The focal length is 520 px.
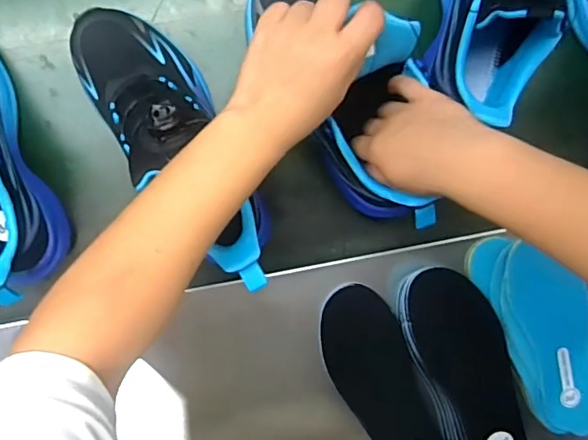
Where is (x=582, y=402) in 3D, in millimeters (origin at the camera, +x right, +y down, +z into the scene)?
(284, 180, 529)

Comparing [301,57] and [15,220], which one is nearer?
[301,57]

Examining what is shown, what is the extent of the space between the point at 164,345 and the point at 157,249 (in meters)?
0.25

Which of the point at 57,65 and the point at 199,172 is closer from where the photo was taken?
the point at 199,172

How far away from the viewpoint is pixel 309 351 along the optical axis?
527 mm

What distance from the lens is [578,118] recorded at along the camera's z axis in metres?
0.55

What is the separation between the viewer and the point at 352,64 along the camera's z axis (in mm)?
331

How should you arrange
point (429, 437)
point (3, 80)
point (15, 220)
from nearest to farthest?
point (15, 220)
point (3, 80)
point (429, 437)

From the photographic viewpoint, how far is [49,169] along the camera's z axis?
47.2cm

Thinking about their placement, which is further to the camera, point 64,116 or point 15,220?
point 64,116

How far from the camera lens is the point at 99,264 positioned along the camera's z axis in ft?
0.93

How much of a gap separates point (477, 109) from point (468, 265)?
16.1 centimetres

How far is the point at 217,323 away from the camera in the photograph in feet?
1.71

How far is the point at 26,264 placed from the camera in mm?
405

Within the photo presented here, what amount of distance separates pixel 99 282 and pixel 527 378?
42.5 centimetres

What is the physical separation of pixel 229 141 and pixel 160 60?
15.2 centimetres

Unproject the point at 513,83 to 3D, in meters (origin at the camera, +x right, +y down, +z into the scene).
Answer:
(0.177, -0.111, 0.438)

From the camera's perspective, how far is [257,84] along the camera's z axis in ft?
1.09

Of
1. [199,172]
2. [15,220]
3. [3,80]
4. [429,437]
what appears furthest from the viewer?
[429,437]

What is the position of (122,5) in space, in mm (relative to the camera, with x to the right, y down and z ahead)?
(-153, -191, 465)

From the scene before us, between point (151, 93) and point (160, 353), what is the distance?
25.6 cm

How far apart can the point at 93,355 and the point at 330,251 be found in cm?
28.5

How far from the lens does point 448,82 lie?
43.2 centimetres
